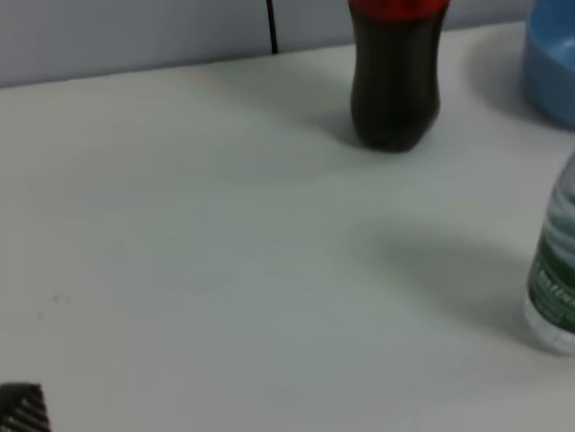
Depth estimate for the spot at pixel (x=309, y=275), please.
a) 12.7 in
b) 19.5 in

b) 19.5 in

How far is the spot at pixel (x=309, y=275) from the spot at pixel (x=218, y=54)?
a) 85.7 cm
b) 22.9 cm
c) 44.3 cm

b) 22.9 cm

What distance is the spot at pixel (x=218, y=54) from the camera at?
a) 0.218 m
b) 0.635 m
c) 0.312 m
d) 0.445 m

b) 0.635 m

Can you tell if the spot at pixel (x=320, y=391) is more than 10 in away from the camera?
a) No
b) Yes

b) Yes

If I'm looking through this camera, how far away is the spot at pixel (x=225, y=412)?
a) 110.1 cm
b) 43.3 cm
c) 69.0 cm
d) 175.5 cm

b) 43.3 cm

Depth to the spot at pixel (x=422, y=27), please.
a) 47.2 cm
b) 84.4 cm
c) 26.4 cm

a) 47.2 cm

